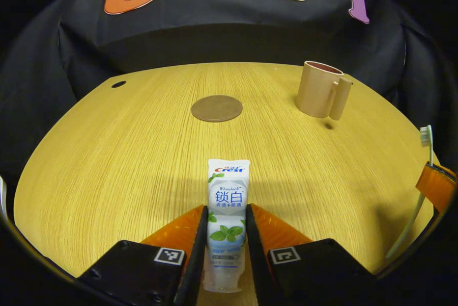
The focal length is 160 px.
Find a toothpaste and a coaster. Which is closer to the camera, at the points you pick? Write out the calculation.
Toothpaste: pixel (224, 264), depth ~ 9.9 cm
Coaster: pixel (220, 107), depth ~ 28.7 cm
Compare the depths: 9.9 < 28.7
Closer: toothpaste
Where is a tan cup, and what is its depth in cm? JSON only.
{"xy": [325, 83], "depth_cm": 20.3}
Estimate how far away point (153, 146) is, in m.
0.214
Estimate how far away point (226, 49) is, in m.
0.473
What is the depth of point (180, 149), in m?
0.211
